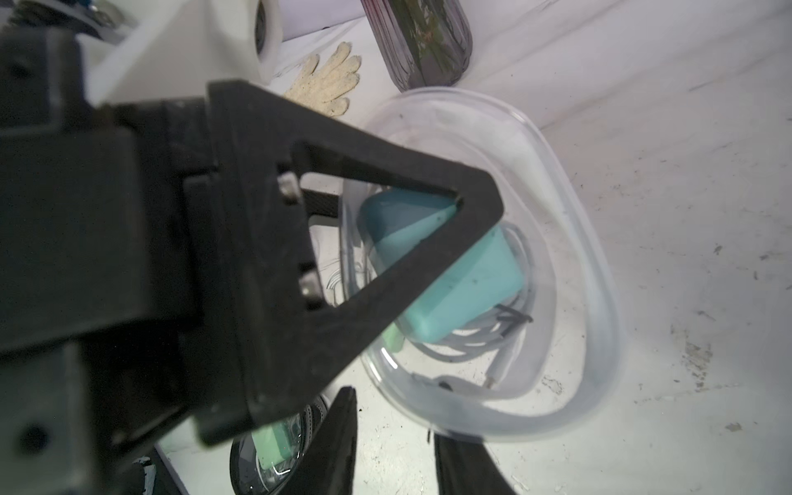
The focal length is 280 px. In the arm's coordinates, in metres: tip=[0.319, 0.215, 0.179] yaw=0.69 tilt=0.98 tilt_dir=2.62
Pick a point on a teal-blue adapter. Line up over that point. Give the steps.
Teal-blue adapter: pixel (471, 279)
Going straight down, the gripper lands at: (392, 400)
Gap right in the image ≈ 0.033 m
Gap up in the image ≈ 0.034 m
Image right, in the arm's axes = (cos(yaw), sin(yaw)) = (cos(0.69), sin(0.69)) = (0.771, 0.637)
Image up, in the arm's axes = (-sin(yaw), cos(yaw)) = (-0.637, 0.771)
Move = gap right · image right + gap up · image up = 0.033 · (0.771, 0.637) + 0.034 · (-0.637, 0.771) = (0.004, 0.047) m
Target = tip + move = (0.319, 0.215) + (0.004, 0.047) = (0.323, 0.262) m
Length of the move = √(0.004² + 0.047²) = 0.047 m
Lined up before moving (within 0.02 m)? 0.047 ≥ 0.02, so no
